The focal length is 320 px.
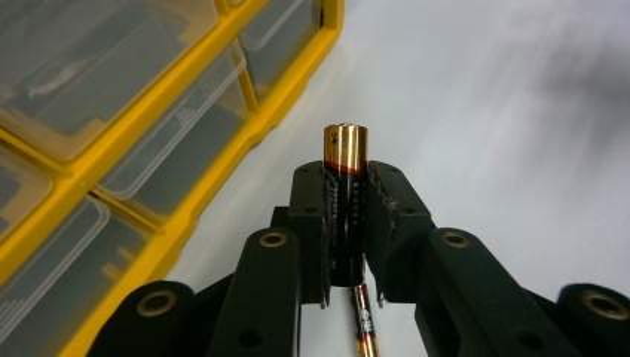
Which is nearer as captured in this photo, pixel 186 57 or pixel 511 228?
pixel 186 57

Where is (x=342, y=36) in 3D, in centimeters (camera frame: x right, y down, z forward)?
(3.0, -15.4, 34.7)

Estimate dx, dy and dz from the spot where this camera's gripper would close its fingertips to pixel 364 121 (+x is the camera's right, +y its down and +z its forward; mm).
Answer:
(37, -61, 187)

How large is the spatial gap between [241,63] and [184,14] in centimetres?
4.7

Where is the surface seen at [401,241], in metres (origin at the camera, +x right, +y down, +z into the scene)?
(0.020, 0.014, 0.074)

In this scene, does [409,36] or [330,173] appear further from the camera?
[409,36]

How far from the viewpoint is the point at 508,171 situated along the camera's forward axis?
0.28m

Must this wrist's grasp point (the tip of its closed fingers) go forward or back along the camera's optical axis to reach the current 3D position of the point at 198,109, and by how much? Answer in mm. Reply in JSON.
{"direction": "forward", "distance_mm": 78}

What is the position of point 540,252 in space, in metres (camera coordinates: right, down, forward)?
(0.174, 0.056, 0.247)

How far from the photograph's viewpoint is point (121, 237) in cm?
20.0

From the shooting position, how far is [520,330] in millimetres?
45

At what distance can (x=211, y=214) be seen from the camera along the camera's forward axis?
0.871 feet

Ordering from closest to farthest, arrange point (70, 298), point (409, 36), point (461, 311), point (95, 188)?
point (461, 311)
point (95, 188)
point (70, 298)
point (409, 36)

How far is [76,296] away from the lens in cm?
19.0

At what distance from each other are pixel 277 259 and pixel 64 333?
0.701 ft

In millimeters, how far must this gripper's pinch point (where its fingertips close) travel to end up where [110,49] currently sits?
121

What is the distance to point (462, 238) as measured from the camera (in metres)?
0.07

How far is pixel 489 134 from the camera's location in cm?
29.2

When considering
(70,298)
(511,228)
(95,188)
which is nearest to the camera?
(95,188)

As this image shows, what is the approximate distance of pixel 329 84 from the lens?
12.61 inches

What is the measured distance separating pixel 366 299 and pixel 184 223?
0.466 ft

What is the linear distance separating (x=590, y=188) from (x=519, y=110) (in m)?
0.09

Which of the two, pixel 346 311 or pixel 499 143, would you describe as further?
pixel 499 143

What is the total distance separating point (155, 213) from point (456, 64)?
308mm

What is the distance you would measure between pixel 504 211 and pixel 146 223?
0.886ft

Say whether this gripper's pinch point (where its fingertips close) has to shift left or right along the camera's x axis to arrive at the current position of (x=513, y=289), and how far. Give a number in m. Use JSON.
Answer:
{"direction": "right", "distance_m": 0.023}

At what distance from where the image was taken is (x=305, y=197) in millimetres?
80
